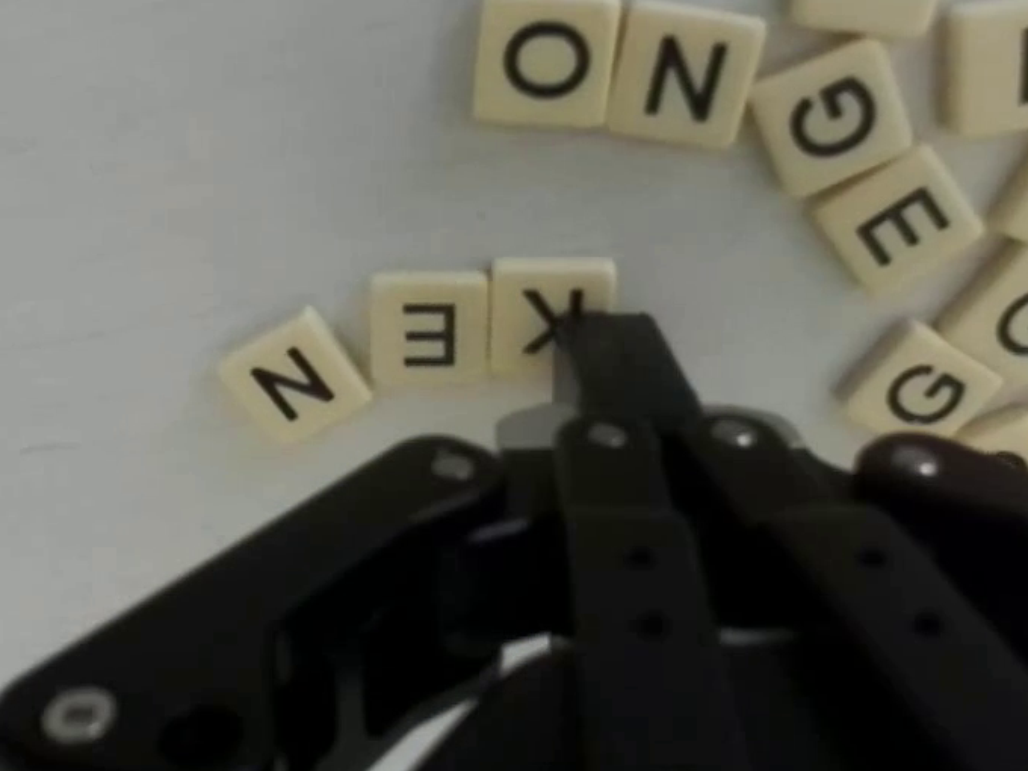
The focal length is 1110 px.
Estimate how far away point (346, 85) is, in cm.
15.9
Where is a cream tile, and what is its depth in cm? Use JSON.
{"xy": [691, 50], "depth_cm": 15.2}
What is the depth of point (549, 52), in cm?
15.2
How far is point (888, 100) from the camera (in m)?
0.155
